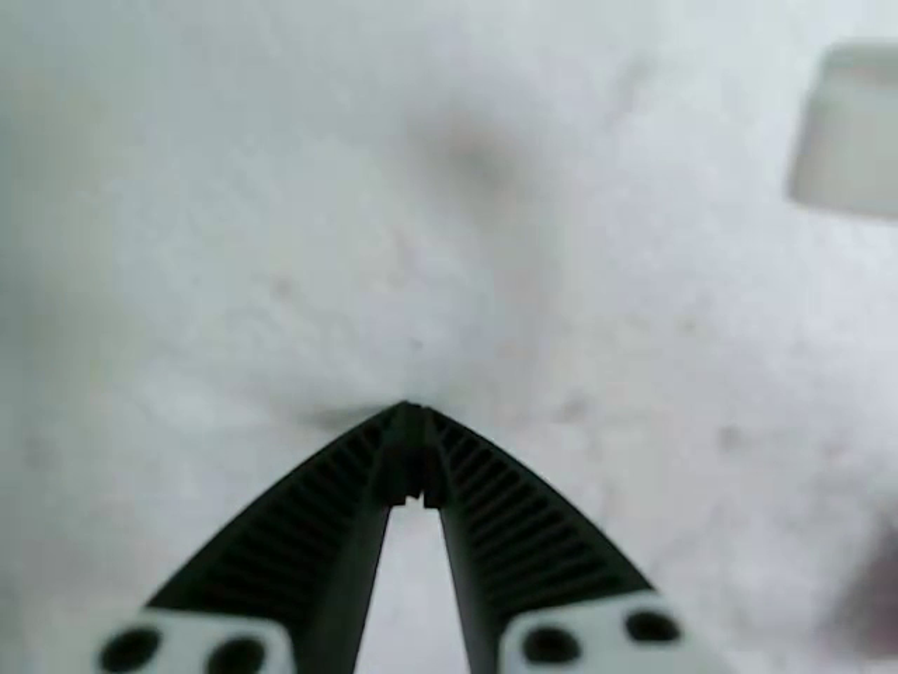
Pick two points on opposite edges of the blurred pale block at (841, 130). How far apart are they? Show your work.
Physical size ≈ 3.0 cm
Opposite edges: (841, 45), (841, 211)
Size in the image = 211 − 45 = 166 px
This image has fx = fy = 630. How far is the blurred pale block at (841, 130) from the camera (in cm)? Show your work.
Distance from the camera = focal length × physical size / size in the image = 630 × 3.0 / 166 = 11.4 cm
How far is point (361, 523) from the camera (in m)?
0.100
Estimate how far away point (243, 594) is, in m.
0.084
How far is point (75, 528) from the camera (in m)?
0.161
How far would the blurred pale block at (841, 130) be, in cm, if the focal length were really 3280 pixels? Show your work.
Distance from the camera = focal length × physical size / size in the image = 3280 × 3.0 / 166 = 59.3 cm
